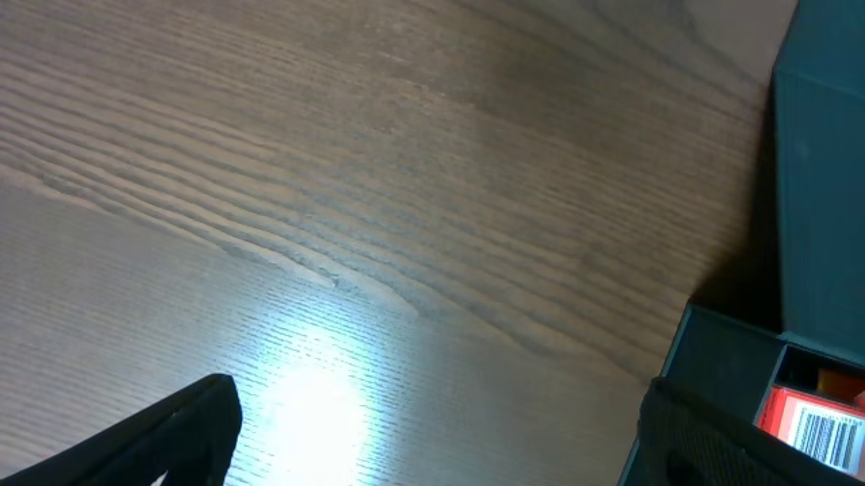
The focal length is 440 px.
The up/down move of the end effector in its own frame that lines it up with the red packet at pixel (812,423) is 11 centimeters down.
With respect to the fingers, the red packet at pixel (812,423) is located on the right.
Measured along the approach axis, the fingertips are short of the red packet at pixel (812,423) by 9 centimeters.
